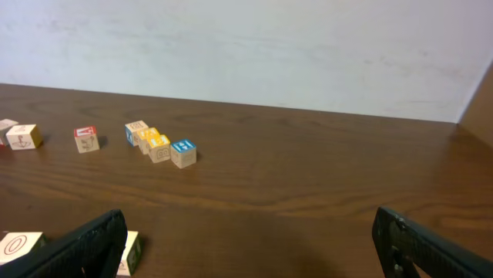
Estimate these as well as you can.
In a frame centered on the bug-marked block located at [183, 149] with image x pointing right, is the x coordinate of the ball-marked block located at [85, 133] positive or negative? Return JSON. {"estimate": "negative"}
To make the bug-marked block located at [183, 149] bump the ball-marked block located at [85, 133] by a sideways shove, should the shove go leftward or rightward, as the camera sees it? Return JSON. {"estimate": "leftward"}
